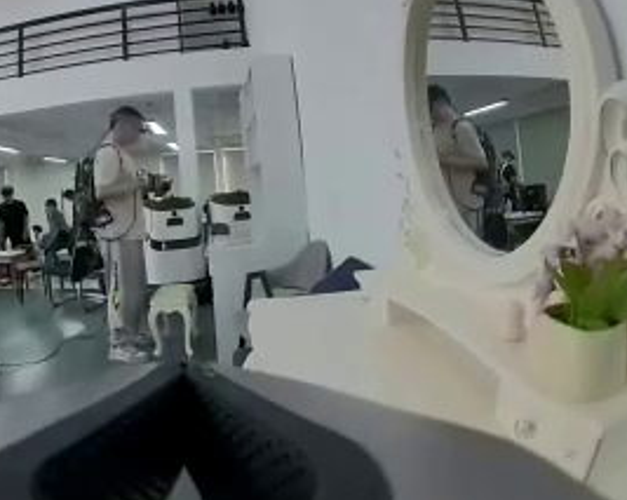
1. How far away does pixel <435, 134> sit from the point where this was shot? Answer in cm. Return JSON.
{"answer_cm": 85}
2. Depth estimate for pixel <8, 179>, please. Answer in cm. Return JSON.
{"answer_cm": 427}
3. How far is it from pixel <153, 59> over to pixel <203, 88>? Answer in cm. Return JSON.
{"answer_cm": 70}
